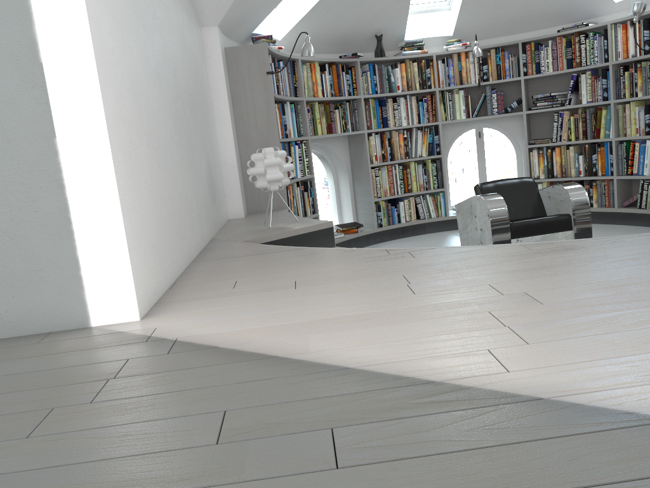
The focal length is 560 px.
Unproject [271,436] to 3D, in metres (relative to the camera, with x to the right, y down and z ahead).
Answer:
(-0.10, 0.38, 1.04)

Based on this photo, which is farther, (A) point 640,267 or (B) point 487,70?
(B) point 487,70

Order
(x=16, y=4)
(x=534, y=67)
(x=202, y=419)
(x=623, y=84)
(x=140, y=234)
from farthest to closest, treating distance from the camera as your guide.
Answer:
(x=534, y=67) → (x=623, y=84) → (x=140, y=234) → (x=16, y=4) → (x=202, y=419)

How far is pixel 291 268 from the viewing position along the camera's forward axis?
2427mm

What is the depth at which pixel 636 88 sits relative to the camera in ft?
18.2

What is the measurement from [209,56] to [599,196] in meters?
4.30

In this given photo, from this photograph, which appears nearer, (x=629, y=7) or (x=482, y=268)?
(x=482, y=268)

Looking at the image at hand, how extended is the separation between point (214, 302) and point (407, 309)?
73 cm

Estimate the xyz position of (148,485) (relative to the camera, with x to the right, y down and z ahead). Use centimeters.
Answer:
(-29, 42, 92)

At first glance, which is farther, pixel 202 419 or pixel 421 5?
pixel 421 5

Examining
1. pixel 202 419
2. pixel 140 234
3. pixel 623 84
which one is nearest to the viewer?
pixel 202 419

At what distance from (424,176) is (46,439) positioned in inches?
228

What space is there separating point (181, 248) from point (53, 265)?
2.77ft

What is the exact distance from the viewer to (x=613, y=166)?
229 inches

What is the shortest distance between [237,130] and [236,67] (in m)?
0.51

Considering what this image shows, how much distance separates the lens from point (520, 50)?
6.18m

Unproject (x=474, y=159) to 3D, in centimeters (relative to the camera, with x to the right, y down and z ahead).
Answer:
(836, -380, 3147)

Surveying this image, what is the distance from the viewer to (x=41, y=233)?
6.04 feet

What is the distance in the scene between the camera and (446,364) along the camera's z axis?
4.12ft

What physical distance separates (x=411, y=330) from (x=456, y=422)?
0.50m

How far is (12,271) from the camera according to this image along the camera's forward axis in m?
1.85

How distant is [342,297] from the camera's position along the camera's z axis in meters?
1.88

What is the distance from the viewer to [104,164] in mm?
1820
